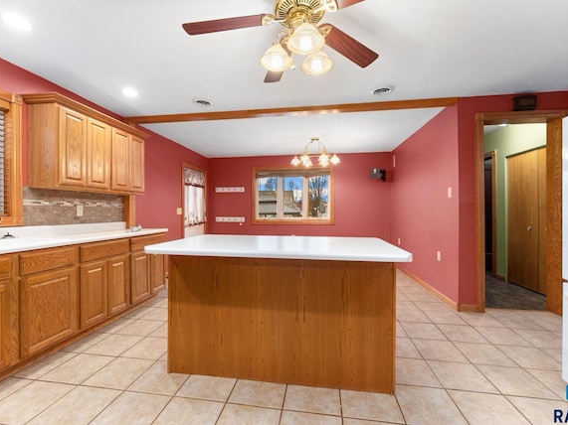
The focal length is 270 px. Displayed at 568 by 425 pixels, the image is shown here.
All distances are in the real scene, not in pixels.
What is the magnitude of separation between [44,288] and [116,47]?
6.38 feet

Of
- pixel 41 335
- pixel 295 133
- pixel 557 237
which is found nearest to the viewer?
pixel 41 335

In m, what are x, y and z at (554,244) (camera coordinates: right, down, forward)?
(2.96, 0.35, 3.00)

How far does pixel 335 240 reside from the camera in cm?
216

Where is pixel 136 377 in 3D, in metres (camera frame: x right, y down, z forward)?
(-1.02, 1.15, 1.85)

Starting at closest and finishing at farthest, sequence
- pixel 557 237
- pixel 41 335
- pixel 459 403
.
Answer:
pixel 459 403 → pixel 41 335 → pixel 557 237

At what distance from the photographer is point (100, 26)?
187cm

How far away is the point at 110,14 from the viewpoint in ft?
5.78

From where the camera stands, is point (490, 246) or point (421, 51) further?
point (490, 246)

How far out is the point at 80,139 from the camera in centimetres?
259

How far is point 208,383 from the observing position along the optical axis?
1.81 metres

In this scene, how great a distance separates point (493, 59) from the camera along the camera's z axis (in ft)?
7.58

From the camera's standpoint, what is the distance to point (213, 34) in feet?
6.48

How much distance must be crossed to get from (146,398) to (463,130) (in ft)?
12.5

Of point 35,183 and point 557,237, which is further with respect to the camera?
point 557,237

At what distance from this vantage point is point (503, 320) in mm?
2872

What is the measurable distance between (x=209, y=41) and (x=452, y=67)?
2102mm

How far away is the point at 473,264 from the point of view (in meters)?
3.07

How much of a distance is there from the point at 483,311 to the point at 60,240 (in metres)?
4.25

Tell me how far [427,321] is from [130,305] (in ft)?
10.4

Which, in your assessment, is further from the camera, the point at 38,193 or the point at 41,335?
the point at 38,193

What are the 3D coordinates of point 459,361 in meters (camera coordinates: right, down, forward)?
(1.34, 1.15, 2.09)

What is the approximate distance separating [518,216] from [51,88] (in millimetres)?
6223
